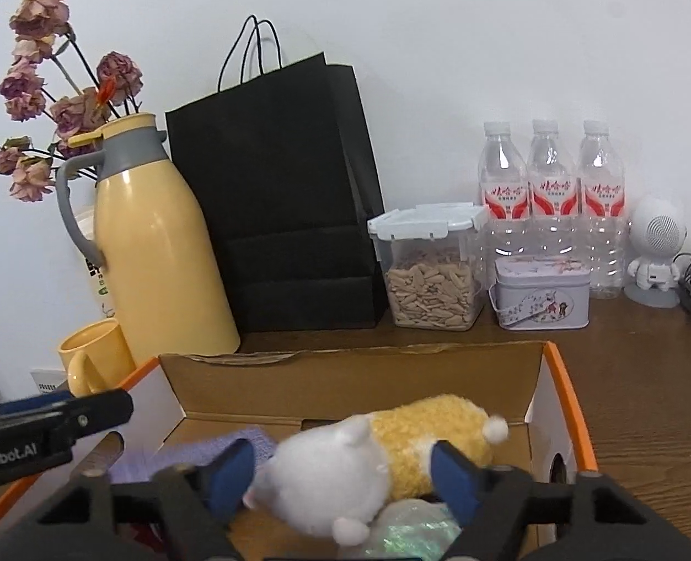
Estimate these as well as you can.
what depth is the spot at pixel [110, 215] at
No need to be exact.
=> 39 centimetres
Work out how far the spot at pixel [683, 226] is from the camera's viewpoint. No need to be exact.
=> 38 centimetres
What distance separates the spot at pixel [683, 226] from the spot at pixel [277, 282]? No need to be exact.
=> 52 centimetres
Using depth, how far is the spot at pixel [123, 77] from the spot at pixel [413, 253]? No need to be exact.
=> 39 centimetres
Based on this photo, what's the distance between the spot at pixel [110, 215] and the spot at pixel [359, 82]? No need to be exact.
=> 35 centimetres
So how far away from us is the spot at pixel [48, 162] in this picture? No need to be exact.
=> 48 centimetres
